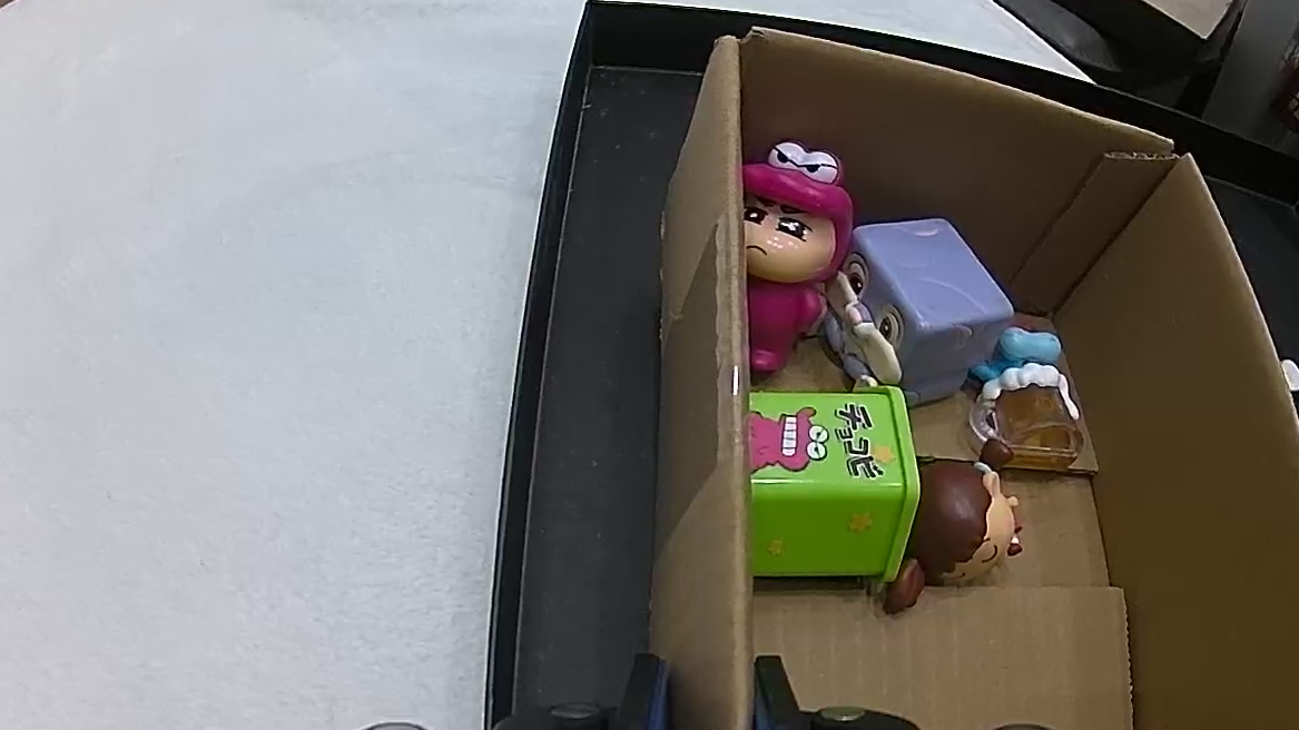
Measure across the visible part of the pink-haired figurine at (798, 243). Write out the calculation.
True size: about 5.7 cm
Edges: (795, 142), (801, 335)
Apparent size = sqrt((801 - 795)^2 + (335 - 142)^2) = 193 px
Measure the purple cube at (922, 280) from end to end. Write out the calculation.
True size: about 5.1 cm
Edges: (893, 222), (968, 370)
Apparent size = sqrt((968 - 893)^2 + (370 - 222)^2) = 166 px
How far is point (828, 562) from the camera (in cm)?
20.9
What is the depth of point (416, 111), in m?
0.31
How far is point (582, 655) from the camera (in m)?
0.22
